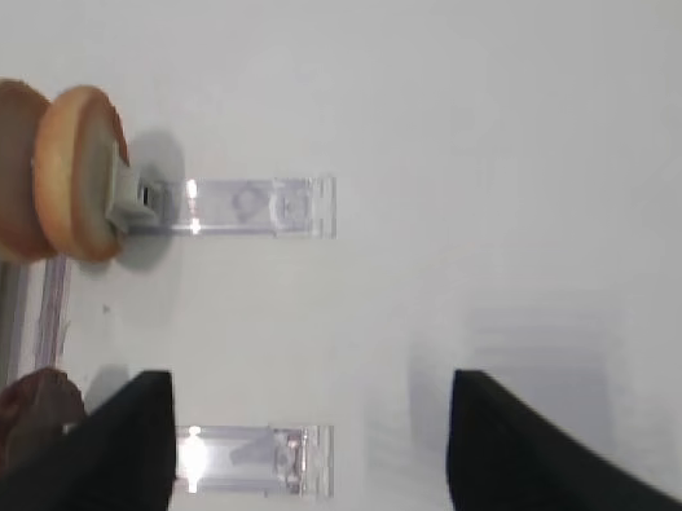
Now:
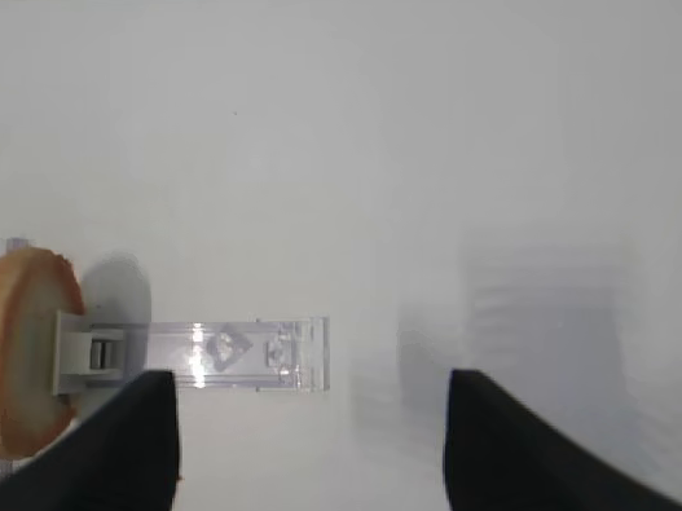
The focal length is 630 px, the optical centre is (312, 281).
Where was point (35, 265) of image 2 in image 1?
[94, 100]
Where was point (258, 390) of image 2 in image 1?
[275, 235]
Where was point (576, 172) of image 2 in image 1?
[543, 56]
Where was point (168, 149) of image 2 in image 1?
[200, 42]
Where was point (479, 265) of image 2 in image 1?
[463, 131]
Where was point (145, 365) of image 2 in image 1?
[178, 217]
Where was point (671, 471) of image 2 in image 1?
[624, 293]
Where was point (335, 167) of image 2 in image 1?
[342, 54]
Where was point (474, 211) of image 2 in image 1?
[458, 88]
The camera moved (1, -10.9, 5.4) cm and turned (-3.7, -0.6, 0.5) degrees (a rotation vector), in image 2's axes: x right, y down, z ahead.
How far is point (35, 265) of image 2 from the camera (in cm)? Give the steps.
In image 1: (94, 100)
Lens distortion: small
Without the rotation = (94, 100) rotated by (3.7, 0.6, -0.5) degrees = (95, 58)
Disparity in y = 58 − 265 = -207 px
Pixels from centre = 58 − 281 = -223 px
Depth = (focal length × move down − pixels from centre × move ahead) ÷ disparity = (630 × (-10.9) − (-223) × 5.4) ÷ (-207) = (-6867 − (-1204.2)) ÷ (-207) = -5662.8 ÷ (-207) = 27.4 cm
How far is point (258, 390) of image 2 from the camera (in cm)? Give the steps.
In image 1: (275, 235)
Lens distortion: small
Without the rotation = (275, 235) rotated by (3.7, 0.6, -0.5) degrees = (281, 194)
Disparity in y = 194 − 390 = -196 px
Pixels from centre = 194 − 281 = -87 px
Depth = (focal length × move down − pixels from centre × move ahead) ÷ disparity = (630 × (-10.9) − (-87) × 5.4) ÷ (-196) = (-6867 − (-469.8)) ÷ (-196) = -6397.2 ÷ (-196) = 32.6 cm
